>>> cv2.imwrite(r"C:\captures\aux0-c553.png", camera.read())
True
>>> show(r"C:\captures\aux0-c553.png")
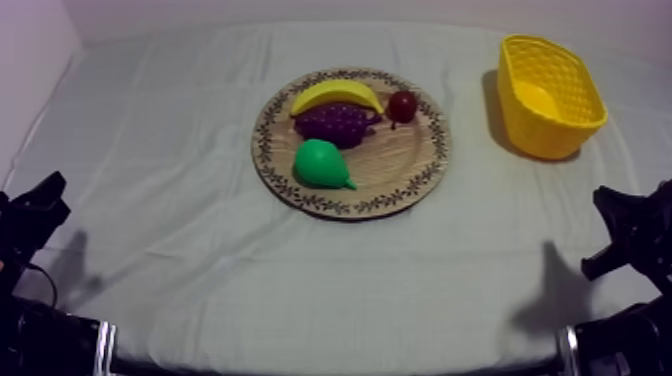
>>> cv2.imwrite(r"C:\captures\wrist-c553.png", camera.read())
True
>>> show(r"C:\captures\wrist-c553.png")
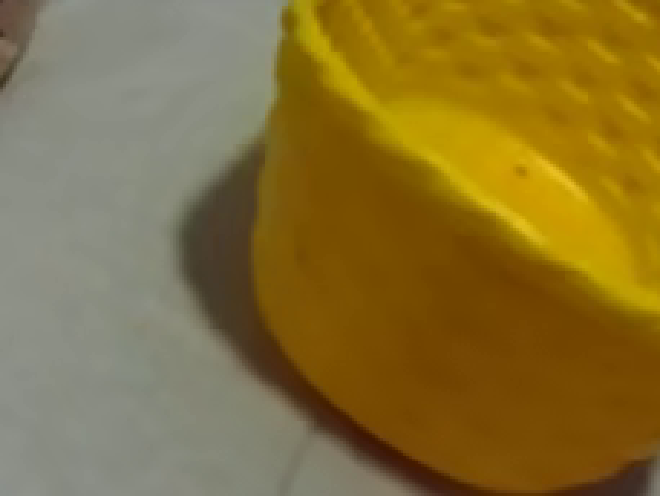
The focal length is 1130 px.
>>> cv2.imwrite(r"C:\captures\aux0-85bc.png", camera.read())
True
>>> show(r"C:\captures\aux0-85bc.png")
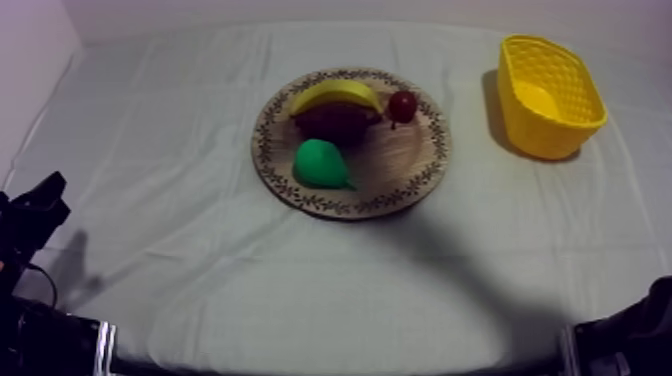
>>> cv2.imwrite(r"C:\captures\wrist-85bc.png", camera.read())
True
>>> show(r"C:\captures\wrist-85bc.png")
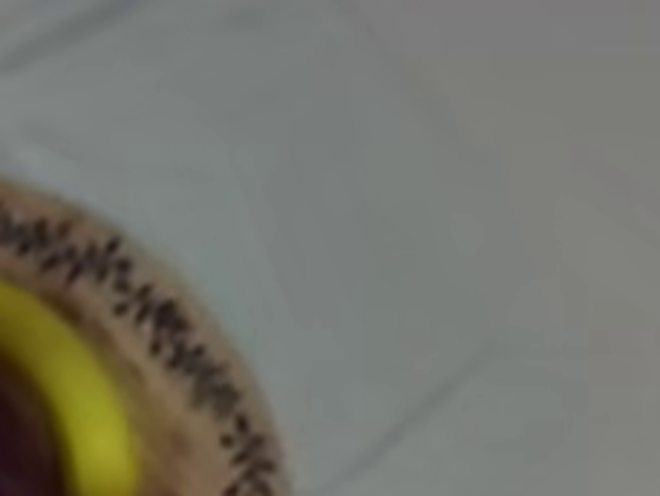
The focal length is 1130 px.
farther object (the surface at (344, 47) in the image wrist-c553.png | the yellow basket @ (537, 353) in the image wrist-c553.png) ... surface at (344, 47) in the image wrist-c553.png
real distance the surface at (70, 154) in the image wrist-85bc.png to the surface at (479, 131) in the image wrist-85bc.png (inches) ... 8.2
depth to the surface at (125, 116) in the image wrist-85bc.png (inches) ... 19.9
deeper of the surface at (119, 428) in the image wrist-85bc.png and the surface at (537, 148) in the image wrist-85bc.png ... surface at (537, 148) in the image wrist-85bc.png
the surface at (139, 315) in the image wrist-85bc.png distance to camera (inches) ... 18.4
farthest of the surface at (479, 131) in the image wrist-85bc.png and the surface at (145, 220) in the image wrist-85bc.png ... surface at (479, 131) in the image wrist-85bc.png
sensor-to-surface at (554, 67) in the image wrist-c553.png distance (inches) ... 18.1
